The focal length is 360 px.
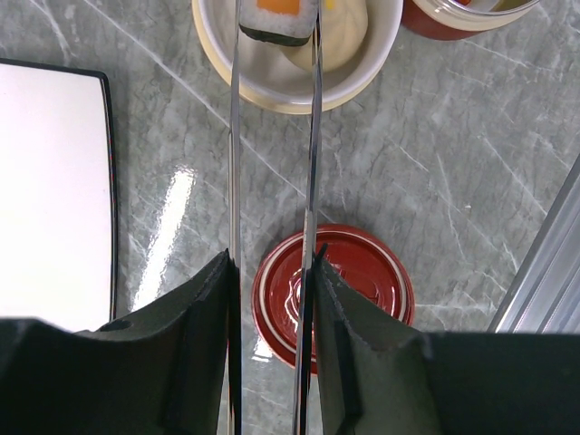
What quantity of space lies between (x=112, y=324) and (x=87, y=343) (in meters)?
0.037

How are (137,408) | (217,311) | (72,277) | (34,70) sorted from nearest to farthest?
1. (137,408)
2. (217,311)
3. (34,70)
4. (72,277)

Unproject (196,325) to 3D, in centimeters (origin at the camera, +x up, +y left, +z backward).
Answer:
(-2.5, 2.2, -8.4)

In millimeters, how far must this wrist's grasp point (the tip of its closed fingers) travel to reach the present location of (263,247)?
123

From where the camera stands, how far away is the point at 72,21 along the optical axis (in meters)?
0.220

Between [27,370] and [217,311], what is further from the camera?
[217,311]

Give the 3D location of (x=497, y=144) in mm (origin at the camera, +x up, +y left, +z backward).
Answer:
(59, -165, -277)

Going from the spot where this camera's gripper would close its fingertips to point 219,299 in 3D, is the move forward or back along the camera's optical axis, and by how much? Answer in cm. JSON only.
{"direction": "back", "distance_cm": 3.9}

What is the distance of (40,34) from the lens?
22.0 cm

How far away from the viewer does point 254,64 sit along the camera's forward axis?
0.680 ft

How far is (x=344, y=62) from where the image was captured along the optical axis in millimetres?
214

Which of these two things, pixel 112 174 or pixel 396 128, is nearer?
pixel 112 174

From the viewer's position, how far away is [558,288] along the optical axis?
12.50 inches

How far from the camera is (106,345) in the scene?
0.044m

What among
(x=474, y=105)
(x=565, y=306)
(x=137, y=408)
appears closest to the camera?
(x=137, y=408)

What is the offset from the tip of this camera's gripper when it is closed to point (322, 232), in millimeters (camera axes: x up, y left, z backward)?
(9, -29, -102)

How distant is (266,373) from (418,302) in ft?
0.468

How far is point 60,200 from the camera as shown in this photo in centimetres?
23.2

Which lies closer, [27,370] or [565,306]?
[27,370]

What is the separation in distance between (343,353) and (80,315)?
0.805ft

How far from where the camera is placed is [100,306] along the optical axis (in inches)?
9.77

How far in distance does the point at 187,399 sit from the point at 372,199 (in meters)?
0.222

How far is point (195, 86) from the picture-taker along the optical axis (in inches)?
9.38

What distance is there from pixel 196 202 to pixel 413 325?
0.690ft

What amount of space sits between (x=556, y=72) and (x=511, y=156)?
6.9 centimetres

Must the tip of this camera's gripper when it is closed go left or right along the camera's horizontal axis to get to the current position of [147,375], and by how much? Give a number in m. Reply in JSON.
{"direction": "left", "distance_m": 0.017}

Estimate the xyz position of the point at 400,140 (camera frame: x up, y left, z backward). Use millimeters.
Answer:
(59, -84, -266)
